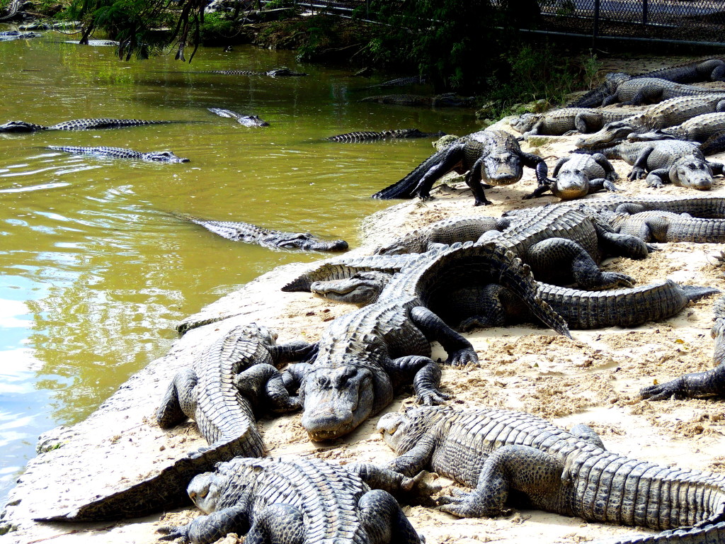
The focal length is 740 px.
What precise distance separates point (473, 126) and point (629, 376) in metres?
12.2

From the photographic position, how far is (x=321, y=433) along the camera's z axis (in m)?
3.86

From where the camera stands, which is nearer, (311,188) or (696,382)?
(696,382)

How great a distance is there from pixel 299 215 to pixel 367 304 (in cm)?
398

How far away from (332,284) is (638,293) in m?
2.47

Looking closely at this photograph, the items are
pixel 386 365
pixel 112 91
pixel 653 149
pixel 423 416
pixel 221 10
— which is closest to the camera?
pixel 423 416

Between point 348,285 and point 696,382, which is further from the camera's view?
point 348,285

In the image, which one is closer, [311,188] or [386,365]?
[386,365]

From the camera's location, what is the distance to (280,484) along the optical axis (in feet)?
10.1

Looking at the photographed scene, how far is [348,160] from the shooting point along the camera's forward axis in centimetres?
1286

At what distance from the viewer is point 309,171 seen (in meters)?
12.0

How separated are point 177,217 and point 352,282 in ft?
13.9

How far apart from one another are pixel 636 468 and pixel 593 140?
27.4 ft

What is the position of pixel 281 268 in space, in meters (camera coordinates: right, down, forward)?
(-0.83, -0.04, 7.61)

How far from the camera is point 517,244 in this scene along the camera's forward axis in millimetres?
5816

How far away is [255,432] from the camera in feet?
12.9

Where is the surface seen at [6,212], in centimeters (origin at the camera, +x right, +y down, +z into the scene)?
(-462, -77, 964)

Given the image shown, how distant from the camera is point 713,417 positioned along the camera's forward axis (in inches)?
138

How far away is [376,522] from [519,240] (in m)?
3.48

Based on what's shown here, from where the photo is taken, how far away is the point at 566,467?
3.02 m

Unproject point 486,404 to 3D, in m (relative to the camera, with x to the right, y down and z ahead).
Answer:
(0.67, 0.72, 4.03)

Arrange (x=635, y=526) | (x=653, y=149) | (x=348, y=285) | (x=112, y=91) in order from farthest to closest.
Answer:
(x=112, y=91)
(x=653, y=149)
(x=348, y=285)
(x=635, y=526)

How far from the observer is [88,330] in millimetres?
6238
